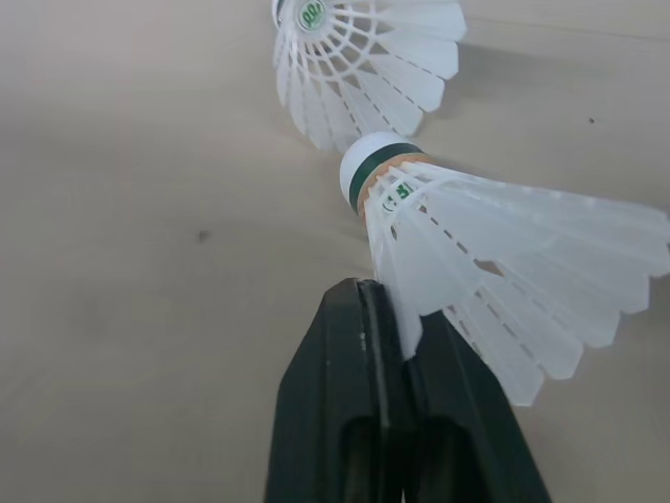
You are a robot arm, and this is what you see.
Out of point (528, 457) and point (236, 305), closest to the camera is point (528, 457).
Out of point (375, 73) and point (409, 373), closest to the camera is point (409, 373).
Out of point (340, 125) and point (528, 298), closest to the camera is point (528, 298).
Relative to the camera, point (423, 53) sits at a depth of 144 mm.
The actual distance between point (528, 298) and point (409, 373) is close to 45 mm.
